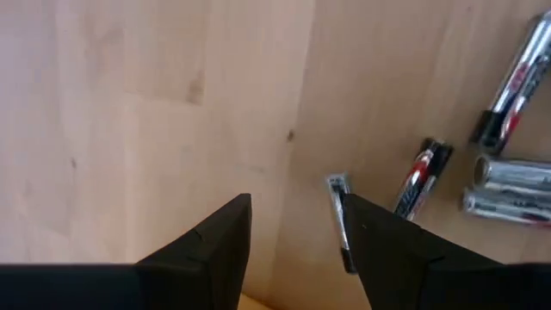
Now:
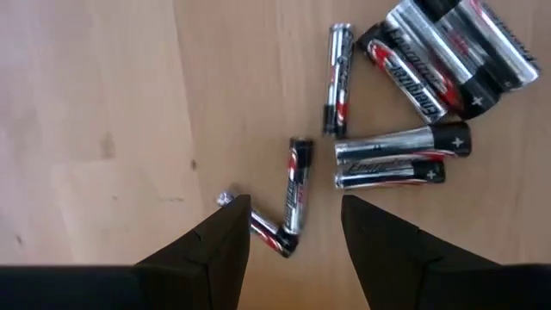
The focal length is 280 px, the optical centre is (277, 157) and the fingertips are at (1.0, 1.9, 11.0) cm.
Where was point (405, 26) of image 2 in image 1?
out of view
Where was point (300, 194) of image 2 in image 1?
[418, 204]
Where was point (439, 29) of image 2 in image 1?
out of view
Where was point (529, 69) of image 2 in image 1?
out of view
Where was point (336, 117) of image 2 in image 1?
[500, 128]
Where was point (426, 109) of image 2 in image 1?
out of view
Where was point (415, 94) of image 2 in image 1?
out of view
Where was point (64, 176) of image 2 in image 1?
[137, 108]
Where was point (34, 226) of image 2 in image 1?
[91, 154]
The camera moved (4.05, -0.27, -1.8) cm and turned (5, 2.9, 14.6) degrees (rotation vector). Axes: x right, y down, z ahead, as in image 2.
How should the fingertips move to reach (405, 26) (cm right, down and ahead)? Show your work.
In image 1: out of view, so can't triangulate
Depth ≈ 9.8 cm
Right of the camera = (x - centre x) × depth / focal length = (405 - 277) × 9.8 / 280 = 4.5 cm
Down from the camera = (y - centre y) × depth / focal length = (26 - 157) × 9.8 / 280 = -4.6 cm
From the fingertips = (right, down, depth) - fingertips = (4.5, -4.6, 9.8) - (1.0, 1.9, 11.0) = (3.5, -6.5, -1.2) cm
Between the fingers? no
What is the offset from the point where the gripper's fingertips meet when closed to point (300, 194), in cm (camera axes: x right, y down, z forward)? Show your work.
In image 1: (418, 204)
Lens distortion: small
Without the rotation = (418, 204) rotated by (-5, -2.9, -14.6) degrees = (413, 193)
Parallax in x = 413 - 300 = 113 px
Pixels from centre = 413 - 277 = 136 px
Depth = (focal length × move right - pixels from centre × move ahead) / parallax = (280 × 4.05 - 136 × (-1.8)) / 113 = (1134 - (-244.8)) / 113 = 1378.8 / 113 = 12.2 cm
Right of the camera = (x - centre x) × depth / focal length = (300 - 277) × 12.2 / 280 = 1.0 cm
Down from the camera = (y - centre y) × depth / focal length = (194 - 157) × 12.2 / 280 = 1.6 cm
From the fingertips = (right, down, depth) - fingertips = (1.0, 1.6, 12.2) - (1.0, 1.9, 11.0) = (0.0, -0.3, 1.2) cm
Between the fingers? maybe
